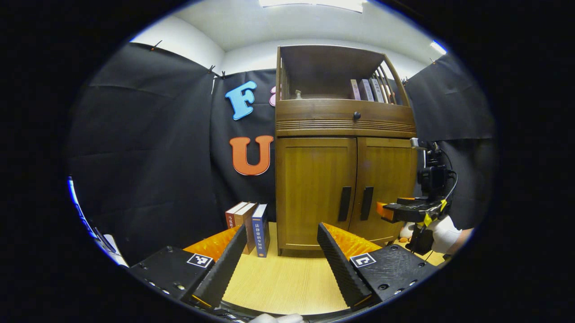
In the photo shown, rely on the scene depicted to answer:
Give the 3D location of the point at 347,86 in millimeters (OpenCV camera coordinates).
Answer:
(425, -599, 784)

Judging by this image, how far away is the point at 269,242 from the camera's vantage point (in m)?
0.658

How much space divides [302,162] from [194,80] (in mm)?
980

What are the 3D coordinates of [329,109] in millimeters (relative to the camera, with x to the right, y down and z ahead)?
(159, -222, 467)

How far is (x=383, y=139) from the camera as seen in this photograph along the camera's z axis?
440mm

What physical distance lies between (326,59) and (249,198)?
1153 millimetres

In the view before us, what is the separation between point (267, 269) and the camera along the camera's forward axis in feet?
1.493

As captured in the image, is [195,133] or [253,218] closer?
[253,218]

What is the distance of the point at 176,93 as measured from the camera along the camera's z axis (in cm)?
59.2

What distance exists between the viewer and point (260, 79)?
38.36 inches

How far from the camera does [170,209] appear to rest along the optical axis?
0.581 m

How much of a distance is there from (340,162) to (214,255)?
475 millimetres

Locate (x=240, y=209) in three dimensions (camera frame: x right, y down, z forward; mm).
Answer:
(-191, 225, 570)

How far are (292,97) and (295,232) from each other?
871 mm

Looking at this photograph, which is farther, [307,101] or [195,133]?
[195,133]

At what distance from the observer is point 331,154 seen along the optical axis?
0.477m

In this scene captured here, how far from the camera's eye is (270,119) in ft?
3.193

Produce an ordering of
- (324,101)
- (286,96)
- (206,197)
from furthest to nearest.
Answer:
(206,197), (286,96), (324,101)

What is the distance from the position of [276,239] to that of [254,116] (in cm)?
93.8

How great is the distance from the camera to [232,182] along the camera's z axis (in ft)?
3.247

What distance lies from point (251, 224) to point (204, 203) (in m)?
0.452

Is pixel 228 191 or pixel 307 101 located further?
pixel 228 191

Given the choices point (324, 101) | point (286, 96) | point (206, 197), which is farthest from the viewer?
point (206, 197)
